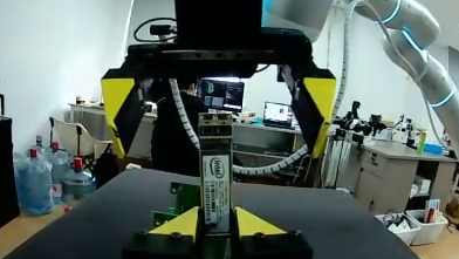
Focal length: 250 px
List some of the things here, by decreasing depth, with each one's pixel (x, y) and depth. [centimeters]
white desk: [254, 144]; 293.5 cm
laptop: [275, 115]; 279.7 cm
white chair: [75, 138]; 183.5 cm
clear plastic container: [60, 161]; 160.7 cm
clear plastic container: [79, 183]; 137.7 cm
clear plastic container: [35, 177]; 134.8 cm
white plastic bin: [408, 237]; 130.5 cm

